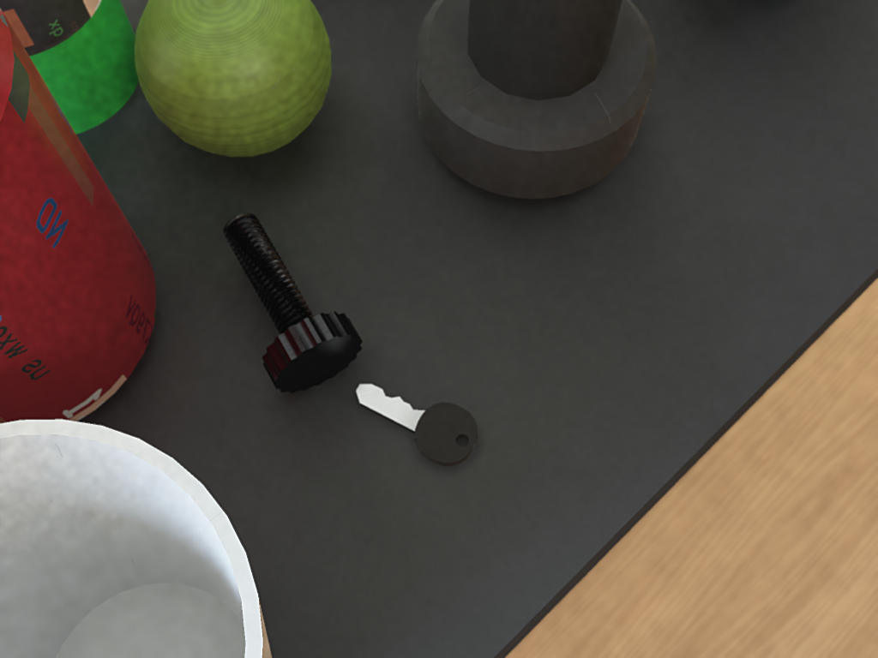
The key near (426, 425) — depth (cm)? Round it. approx. 27 cm
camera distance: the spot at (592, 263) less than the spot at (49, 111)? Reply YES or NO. NO
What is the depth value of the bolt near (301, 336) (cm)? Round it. approx. 26 cm
